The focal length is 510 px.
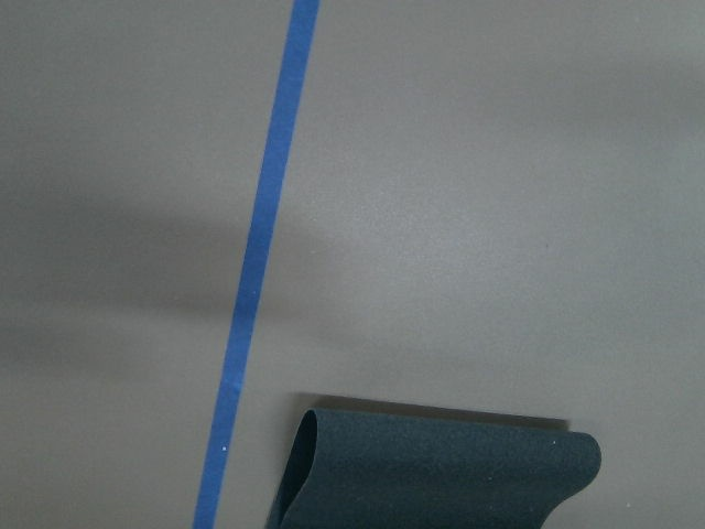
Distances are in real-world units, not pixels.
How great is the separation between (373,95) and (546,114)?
8.9cm

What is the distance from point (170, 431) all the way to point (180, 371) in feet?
0.097

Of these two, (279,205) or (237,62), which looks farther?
(279,205)

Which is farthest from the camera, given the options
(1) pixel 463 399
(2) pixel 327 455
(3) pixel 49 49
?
(1) pixel 463 399

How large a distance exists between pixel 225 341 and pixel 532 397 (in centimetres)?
17.7

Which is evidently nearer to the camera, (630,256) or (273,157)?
(273,157)

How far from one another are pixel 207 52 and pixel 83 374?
14.1 cm

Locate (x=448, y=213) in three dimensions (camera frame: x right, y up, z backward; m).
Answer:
(0.046, 0.024, -0.244)

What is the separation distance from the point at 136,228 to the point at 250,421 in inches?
4.10

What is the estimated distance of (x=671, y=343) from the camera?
0.313m

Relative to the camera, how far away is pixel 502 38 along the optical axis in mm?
227

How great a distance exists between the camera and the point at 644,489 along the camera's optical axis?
1.125 ft

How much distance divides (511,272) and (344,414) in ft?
0.367

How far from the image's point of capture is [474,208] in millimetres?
247

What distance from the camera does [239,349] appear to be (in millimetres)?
230

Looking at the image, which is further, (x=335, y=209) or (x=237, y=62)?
(x=335, y=209)

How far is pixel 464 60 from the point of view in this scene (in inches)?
8.86

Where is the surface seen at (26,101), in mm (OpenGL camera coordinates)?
(-116, 57, -181)

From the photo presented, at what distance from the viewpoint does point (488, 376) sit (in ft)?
0.910

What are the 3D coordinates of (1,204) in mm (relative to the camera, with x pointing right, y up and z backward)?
(-130, 22, -187)

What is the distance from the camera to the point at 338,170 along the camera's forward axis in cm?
22.2

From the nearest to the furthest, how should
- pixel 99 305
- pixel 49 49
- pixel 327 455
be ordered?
pixel 49 49 < pixel 99 305 < pixel 327 455

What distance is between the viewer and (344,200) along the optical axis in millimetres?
226
